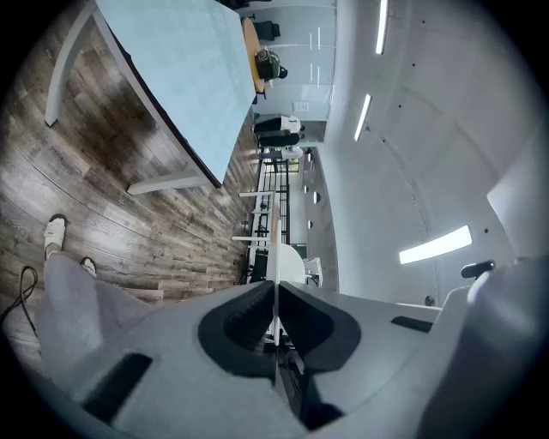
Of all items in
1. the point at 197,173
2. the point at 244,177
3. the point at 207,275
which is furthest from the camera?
the point at 244,177

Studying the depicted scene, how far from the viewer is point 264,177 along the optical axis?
4.04 m

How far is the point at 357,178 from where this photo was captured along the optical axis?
345.1 centimetres

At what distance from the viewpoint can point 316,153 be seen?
4213 millimetres

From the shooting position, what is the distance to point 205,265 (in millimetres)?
1443

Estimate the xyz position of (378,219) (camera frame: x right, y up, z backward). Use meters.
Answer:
(2.807, -0.038, -2.934)

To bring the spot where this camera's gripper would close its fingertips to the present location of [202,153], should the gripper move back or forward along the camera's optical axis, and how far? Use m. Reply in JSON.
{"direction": "forward", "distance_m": 0.277}

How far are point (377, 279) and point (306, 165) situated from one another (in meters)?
4.29

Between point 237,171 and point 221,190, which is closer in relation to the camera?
point 221,190

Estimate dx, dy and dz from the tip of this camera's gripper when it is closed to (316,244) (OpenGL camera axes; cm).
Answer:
(133.2, -77.2, -379.7)

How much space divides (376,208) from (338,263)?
1.89m

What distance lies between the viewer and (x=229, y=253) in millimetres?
2096

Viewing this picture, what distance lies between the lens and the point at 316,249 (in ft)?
12.70

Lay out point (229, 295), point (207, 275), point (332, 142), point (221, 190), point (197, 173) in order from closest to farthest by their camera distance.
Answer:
1. point (229, 295)
2. point (197, 173)
3. point (207, 275)
4. point (221, 190)
5. point (332, 142)

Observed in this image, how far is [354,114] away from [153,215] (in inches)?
200.05

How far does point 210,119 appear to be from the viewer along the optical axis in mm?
401

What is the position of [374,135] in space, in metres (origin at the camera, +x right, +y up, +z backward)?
(2.849, 2.356, -2.766)

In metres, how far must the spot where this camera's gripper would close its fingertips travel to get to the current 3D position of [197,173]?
0.54

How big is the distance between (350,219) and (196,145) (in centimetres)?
353.7

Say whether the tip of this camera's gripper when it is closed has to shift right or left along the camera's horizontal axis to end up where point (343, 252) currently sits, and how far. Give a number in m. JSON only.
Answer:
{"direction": "right", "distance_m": 1.656}

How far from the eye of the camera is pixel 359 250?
2808mm

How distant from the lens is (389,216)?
8.798 ft

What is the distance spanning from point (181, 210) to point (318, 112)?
4358mm

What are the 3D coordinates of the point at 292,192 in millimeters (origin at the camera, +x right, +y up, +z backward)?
(645, 940, -4588)

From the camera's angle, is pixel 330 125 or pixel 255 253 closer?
pixel 255 253

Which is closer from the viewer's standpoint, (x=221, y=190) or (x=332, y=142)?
(x=221, y=190)

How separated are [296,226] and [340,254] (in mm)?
1688
